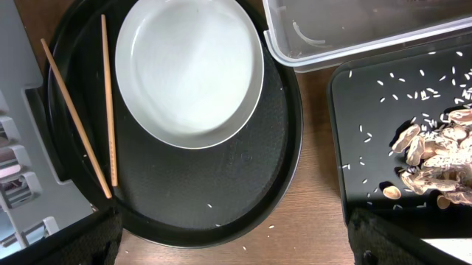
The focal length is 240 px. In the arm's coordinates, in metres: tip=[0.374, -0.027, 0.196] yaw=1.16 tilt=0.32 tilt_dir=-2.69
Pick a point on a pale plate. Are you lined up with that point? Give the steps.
Pale plate: pixel (189, 59)
Going straight down, the gripper lands at: (275, 124)
Offset right in the picture: about -0.107 m
Offset up in the picture: about 0.076 m
Picture right, in the arm's axes = (cos(yaw), sin(yaw)) = (cos(1.16), sin(1.16)) = (0.399, 0.917)
Picture up, in the arm's axes = (-sin(yaw), cos(yaw)) = (-0.917, 0.399)
Move = offset right * picture right + offset up * picture up = -0.107 * (0.399, 0.917) + 0.076 * (-0.917, 0.399) = (-0.112, -0.068) m
Target = tip + move = (0.374, -0.027) + (-0.112, -0.068) = (0.262, -0.095) m
Distance to move = sqrt((-0.112)^2 + (-0.068)^2) = 0.131 m
Lined up (within 0.02 m)? 0.131 >= 0.02, so no
